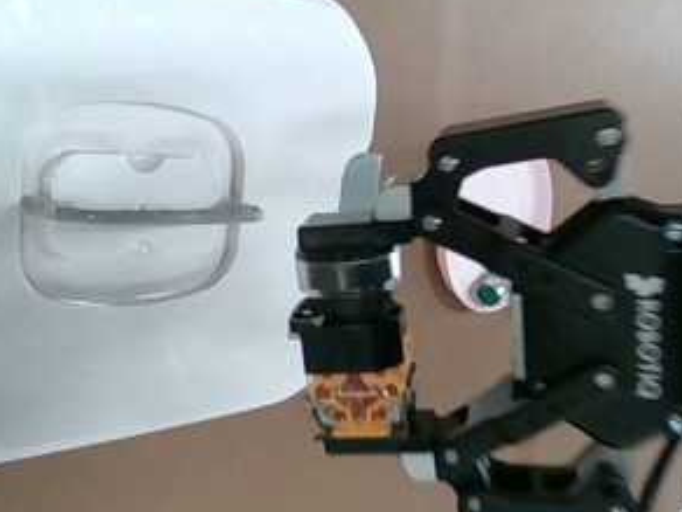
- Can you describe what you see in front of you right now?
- My black gripper is holding a small part with a black and silver section and an orange section. To the left, a clear plastic piece with a grey bar across it rests on a white surface. Behind my gripper there is a pink dish with a small green-topped item in it.
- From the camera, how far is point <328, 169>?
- 20.9 in, roughly.
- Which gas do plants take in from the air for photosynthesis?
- Carbon dioxide
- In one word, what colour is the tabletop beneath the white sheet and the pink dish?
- Brown
